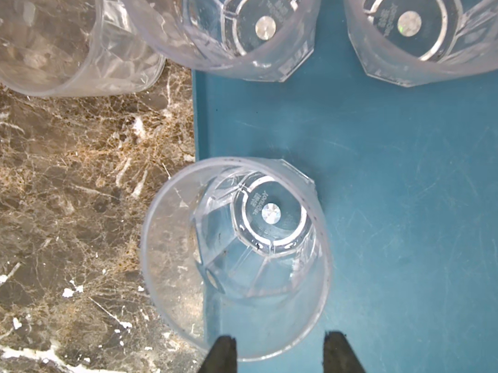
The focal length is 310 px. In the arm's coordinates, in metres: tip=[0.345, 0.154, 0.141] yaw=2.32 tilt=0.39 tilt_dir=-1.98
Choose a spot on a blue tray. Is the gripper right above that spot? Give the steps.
Blue tray: at (484, 185)
Where the gripper would land: (309, 235)
Gap right in the picture ≈ 0.108 m
Gap up in the picture ≈ 0.036 m
Picture right, in the arm's axes = (cos(yaw), sin(yaw)) = (cos(2.32), sin(2.32)) = (-0.681, 0.732)
Picture up, in the arm's axes = (-sin(yaw), cos(yaw)) = (-0.732, -0.681)
Move = gap right · picture right + gap up · picture up = 0.108 · (-0.681, 0.732) + 0.036 · (-0.732, -0.681) = (-0.100, 0.055) m
Goal = tip + move = (0.345, 0.154) + (-0.100, 0.055) = (0.245, 0.209) m
Length of the move = √((-0.100)² + 0.055²) = 0.114 m
Lined up (within 0.02 m)? 0.114 ≥ 0.02, so no
